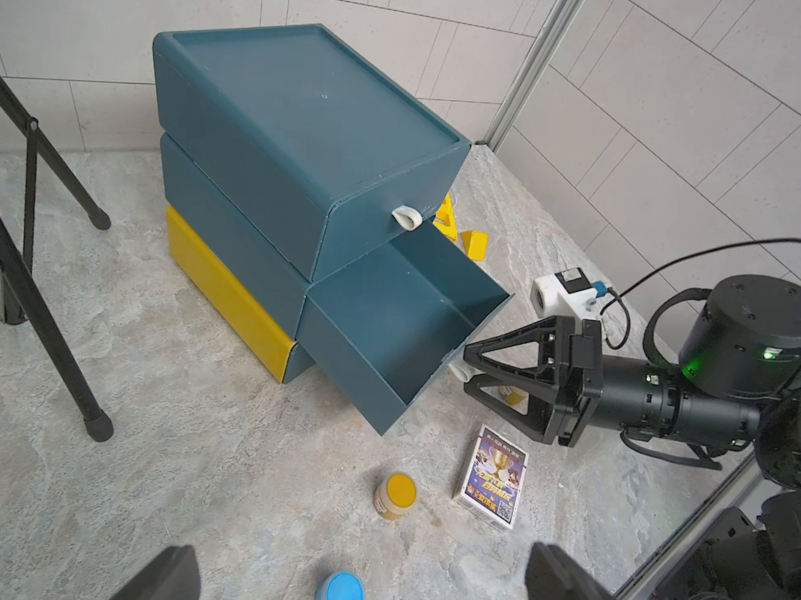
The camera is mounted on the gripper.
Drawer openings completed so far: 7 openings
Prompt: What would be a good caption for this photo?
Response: A black robot gripper reaches toward an open blue drawer.

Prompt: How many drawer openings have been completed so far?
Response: So far, 7 openings have been completed.

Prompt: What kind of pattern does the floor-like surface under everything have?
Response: It has a mottled, stone-like pattern in pale grey and beige.

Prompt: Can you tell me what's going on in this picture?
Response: A black robot arm has its gripper beside an open drawer of a blue and yellow drawer unit, with a few small items scattered on a pale stone-like surface.

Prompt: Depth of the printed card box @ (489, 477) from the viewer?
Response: 0.422 metres

